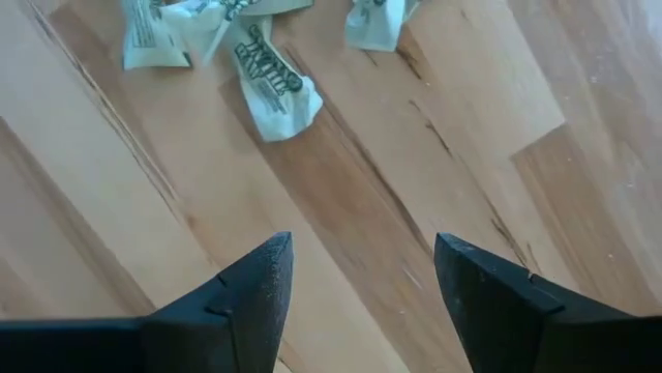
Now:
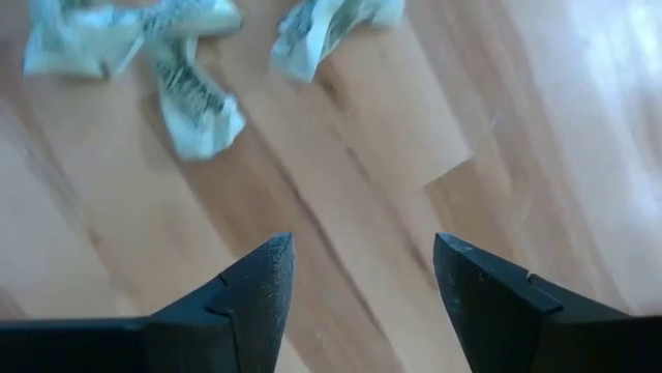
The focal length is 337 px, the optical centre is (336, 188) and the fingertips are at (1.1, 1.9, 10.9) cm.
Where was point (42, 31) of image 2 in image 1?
[137, 28]
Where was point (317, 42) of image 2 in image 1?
[396, 9]
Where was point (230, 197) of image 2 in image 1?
[310, 177]
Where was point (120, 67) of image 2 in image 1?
[206, 55]
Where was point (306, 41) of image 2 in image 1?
[386, 7]
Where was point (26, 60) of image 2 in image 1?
[125, 58]
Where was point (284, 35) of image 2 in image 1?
[359, 5]
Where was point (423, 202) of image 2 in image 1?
[510, 173]
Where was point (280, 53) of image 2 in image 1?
[355, 25]
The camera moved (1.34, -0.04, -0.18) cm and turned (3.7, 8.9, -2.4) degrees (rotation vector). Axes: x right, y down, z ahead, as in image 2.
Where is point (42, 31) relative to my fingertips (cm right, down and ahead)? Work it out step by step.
In image 1: (137, 28)
Lens distortion: small
Without the rotation = (137, 28) rotated by (-3.7, -8.9, 2.4) degrees = (74, 28)
Shift in x = 74 - 42 = 32 px
Pixels from centre = 74 - 336 = -262 px
Depth = (focal length * move right - pixels from centre * move ahead) / shift = (337 * 1.34 - (-262) * (-0.18)) / 32 = (451.58 - 47.16) / 32 = 404.42 / 32 = 12.6 cm
Right of the camera = (x - centre x) * depth / focal length = (42 - 336) * 12.6 / 337 = -11.0 cm
Down from the camera = (y - centre y) * depth / focal length = (31 - 188) * 12.6 / 337 = -5.9 cm
Offset = (right, down, depth) - fingertips = (-11.0, -5.9, 12.6) - (1.1, 1.9, 10.9) = (-12.1, -7.8, 1.7) cm
Between the fingers? no
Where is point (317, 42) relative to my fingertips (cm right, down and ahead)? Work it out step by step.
In image 1: (396, 9)
Lens distortion: small
Without the rotation = (396, 9) rotated by (-3.7, -8.9, 2.4) degrees = (349, 40)
Shift in x = 349 - 317 = 32 px
Pixels from centre = 349 - 336 = 13 px
Depth = (focal length * move right - pixels from centre * move ahead) / shift = (337 * 1.34 - 13 * (-0.18)) / 32 = (451.58 - (-2.34)) / 32 = 453.92 / 32 = 14.2 cm
Right of the camera = (x - centre x) * depth / focal length = (317 - 336) * 14.2 / 337 = -0.8 cm
Down from the camera = (y - centre y) * depth / focal length = (42 - 188) * 14.2 / 337 = -6.2 cm
Offset = (right, down, depth) - fingertips = (-0.8, -6.2, 14.2) - (1.1, 1.9, 10.9) = (-1.9, -8.1, 3.3) cm
Between the fingers? no
